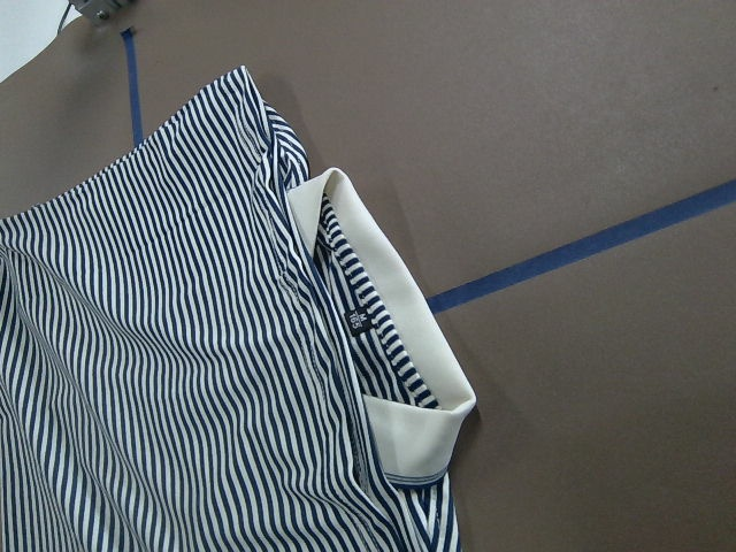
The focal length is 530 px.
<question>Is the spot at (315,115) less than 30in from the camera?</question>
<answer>Yes.</answer>
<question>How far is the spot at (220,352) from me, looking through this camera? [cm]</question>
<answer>Approx. 33.2cm.</answer>
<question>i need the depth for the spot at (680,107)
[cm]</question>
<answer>Approx. 26.5cm.</answer>
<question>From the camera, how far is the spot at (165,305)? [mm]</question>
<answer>Approx. 367mm.</answer>
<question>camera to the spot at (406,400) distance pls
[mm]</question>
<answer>Approx. 281mm.</answer>
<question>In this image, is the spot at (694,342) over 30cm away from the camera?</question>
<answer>No.</answer>
